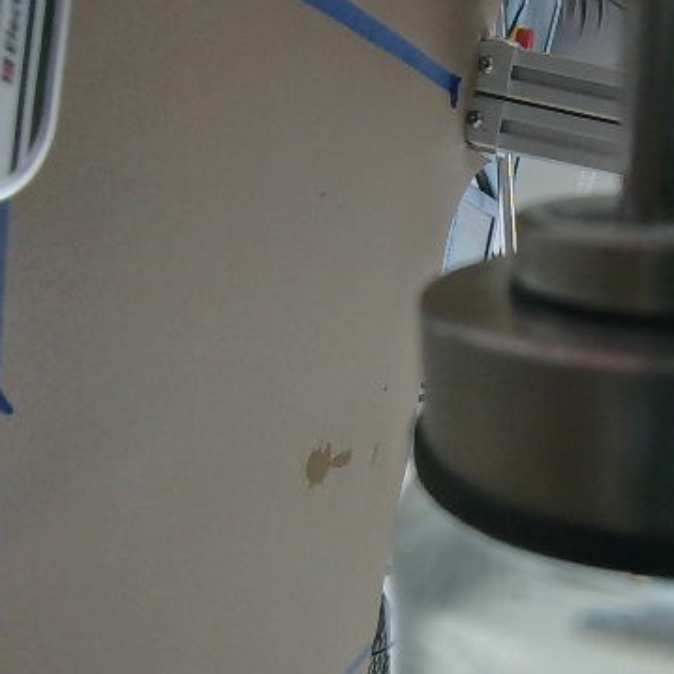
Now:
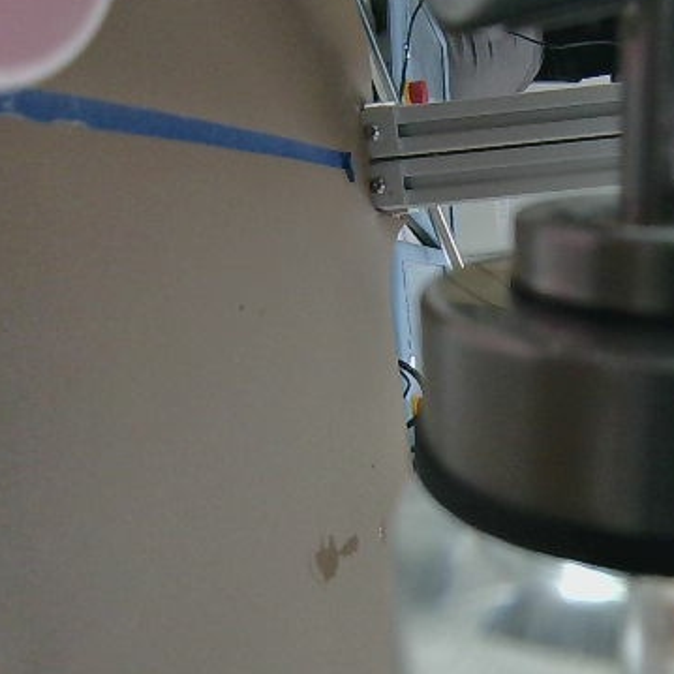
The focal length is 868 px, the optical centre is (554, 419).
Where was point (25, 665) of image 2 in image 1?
[32, 477]
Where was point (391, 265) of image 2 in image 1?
[459, 200]
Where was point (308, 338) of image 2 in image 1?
[369, 246]
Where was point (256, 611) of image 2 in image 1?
[245, 493]
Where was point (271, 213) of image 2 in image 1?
[375, 111]
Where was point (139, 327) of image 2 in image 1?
[230, 182]
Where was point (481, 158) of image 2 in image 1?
[584, 125]
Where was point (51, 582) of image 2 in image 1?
[79, 405]
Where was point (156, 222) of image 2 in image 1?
[276, 84]
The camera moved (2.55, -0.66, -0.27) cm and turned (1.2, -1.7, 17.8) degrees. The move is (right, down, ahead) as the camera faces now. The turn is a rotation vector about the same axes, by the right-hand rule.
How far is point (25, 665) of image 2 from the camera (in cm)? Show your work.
Match in image 1: (32, 477)
Lens distortion: small
With the camera's turn undone = (32, 477) rotated by (-1.2, 1.7, -17.8) degrees = (109, 645)
Parallax in x = 109 - 25 = 84 px
Pixels from centre = 109 - 554 = -445 px
Depth = (focal length · move right - pixels from centre · move ahead) / parallax = (868 · 2.55 - (-445) · (-0.27)) / 84 = (2213.4 - 120.15) / 84 = 2093.25 / 84 = 24.9 cm
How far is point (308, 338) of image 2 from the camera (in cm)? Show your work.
Match in image 1: (369, 246)
Lens distortion: small
With the camera's turn undone = (369, 246) rotated by (-1.2, 1.7, -17.8) degrees = (355, 326)
Parallax in x = 355 - 308 = 47 px
Pixels from centre = 355 - 554 = -199 px
Depth = (focal length · move right - pixels from centre · move ahead) / parallax = (868 · 2.55 - (-199) · (-0.27)) / 47 = (2213.4 - 53.73) / 47 = 2159.67 / 47 = 46.0 cm
